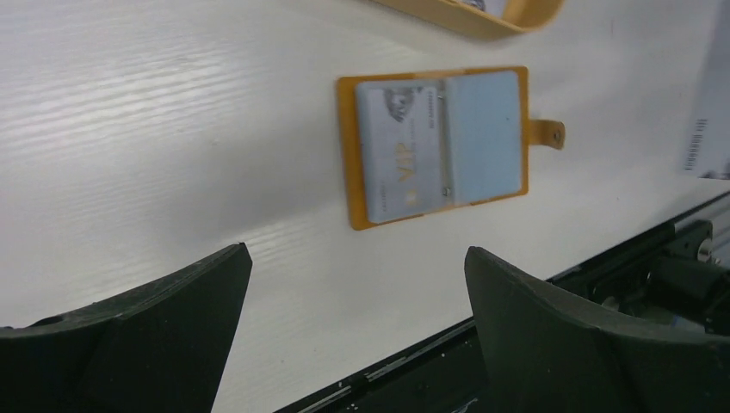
Prompt: would 6 cm of forward travel leave the gripper short of the holder seen at (440, 142)
[A] Yes
[B] No
Response: [A]

Prompt: Would you say the printed card seen at (401, 147) is less than 7 cm from the gripper's fingertips?
[A] Yes
[B] No
Response: [B]

Prompt: sideways offset the holder seen at (440, 142) vs gripper
[A] 5 cm to the right
[B] 5 cm to the left
Response: [A]

